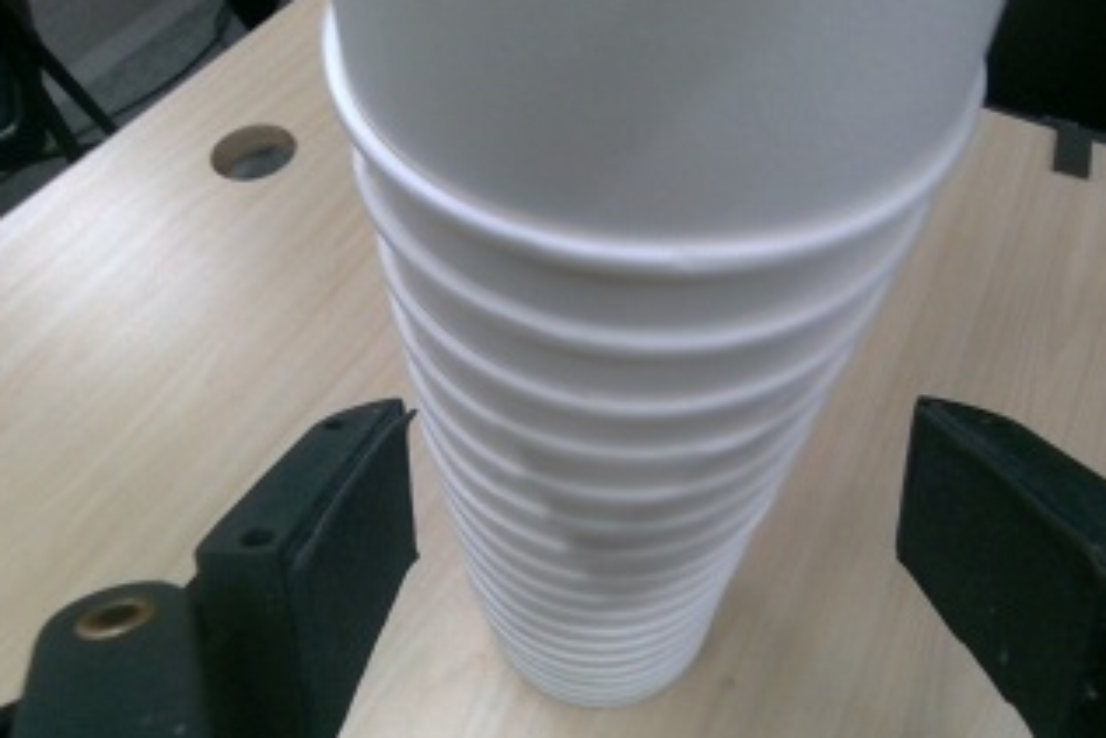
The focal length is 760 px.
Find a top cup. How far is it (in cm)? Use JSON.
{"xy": [673, 110], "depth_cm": 7.8}
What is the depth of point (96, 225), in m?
0.411
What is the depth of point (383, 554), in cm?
9.0
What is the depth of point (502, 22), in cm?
7.4
